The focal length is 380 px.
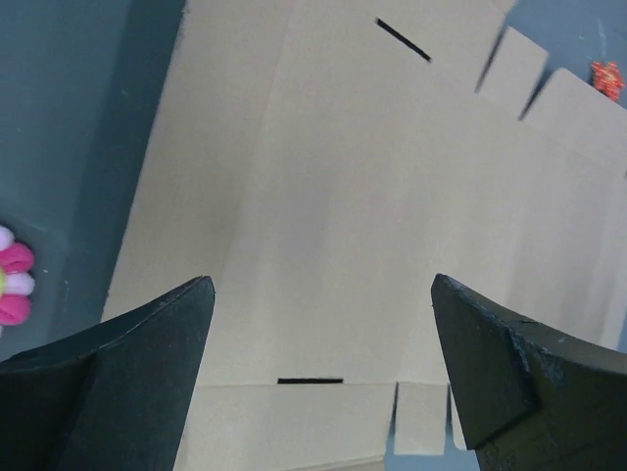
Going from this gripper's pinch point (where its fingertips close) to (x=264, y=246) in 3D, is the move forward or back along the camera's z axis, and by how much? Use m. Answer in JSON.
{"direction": "forward", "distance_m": 0.119}

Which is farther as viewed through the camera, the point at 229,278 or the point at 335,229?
the point at 335,229

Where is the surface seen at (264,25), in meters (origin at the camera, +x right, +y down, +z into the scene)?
(-0.036, -0.139, 0.250)

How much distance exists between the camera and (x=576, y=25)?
1.204 ft

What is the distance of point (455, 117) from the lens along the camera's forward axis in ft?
1.056

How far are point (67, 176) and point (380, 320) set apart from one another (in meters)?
0.241

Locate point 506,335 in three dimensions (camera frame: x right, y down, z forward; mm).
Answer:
(44, 23, 89)

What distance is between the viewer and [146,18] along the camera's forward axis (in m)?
0.223

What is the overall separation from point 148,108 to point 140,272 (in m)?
0.100

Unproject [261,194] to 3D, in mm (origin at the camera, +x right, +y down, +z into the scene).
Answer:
(-39, -28, 263)

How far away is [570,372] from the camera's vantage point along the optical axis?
65 mm

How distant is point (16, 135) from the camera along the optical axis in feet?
0.674

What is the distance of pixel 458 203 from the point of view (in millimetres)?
334

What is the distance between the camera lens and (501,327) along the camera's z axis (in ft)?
0.303

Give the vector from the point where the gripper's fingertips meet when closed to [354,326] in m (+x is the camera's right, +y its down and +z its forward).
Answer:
(0.027, 0.052, 0.155)

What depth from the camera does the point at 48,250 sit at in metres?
0.218

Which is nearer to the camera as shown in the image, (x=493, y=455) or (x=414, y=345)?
(x=493, y=455)

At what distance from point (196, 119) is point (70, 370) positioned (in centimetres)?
20.2

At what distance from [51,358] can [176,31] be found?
22.0cm

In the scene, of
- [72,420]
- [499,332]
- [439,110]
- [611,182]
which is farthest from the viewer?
[611,182]

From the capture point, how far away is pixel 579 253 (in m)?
0.411

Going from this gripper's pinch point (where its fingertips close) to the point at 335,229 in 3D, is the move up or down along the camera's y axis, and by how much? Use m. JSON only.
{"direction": "up", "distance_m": 0.024}

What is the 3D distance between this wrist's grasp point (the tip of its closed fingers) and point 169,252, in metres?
0.135

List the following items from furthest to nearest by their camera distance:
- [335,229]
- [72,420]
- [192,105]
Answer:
[335,229] > [192,105] > [72,420]

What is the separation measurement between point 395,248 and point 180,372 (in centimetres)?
22.5

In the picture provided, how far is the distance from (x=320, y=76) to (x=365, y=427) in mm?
282
